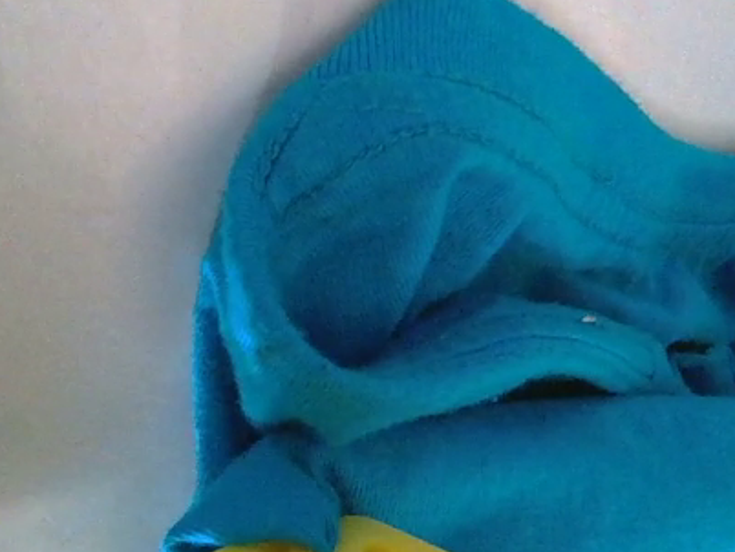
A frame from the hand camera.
viewer distance to the point at (375, 61) = 86 mm
relative depth the teal tee located at (554, 403) wrt the point at (57, 269) = 43 mm
range to the point at (159, 192) = 78 mm
line length the point at (350, 88) to the teal tee located at (554, 403) = 62 mm
range the point at (375, 61) to the point at (161, 240) = 33 mm
closer to viewer the point at (350, 88) vs the point at (675, 286) = the point at (350, 88)
depth at the point at (395, 392) = 90 mm
range to the point at (161, 240) = 81 mm
